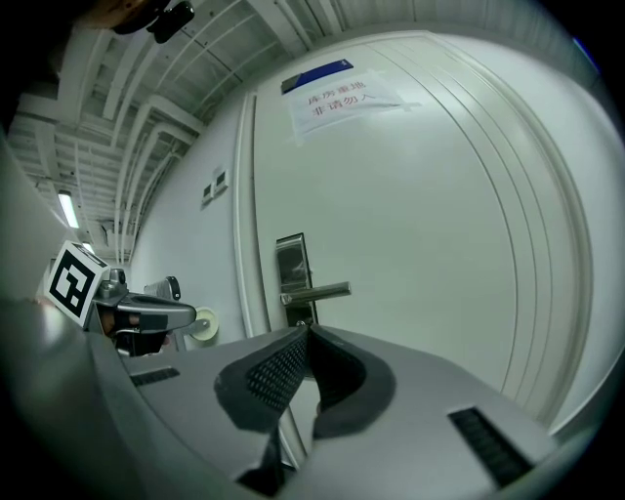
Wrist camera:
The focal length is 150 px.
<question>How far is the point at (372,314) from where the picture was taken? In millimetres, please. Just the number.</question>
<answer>253</answer>
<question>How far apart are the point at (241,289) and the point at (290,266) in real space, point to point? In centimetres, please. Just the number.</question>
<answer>19.7</answer>
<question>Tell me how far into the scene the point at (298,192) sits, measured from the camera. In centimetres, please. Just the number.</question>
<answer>33.2</answer>
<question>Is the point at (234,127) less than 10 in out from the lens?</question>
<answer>No</answer>
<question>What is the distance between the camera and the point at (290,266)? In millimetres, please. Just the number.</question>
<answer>315</answer>
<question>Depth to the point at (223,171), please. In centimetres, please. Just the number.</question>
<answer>53.5</answer>
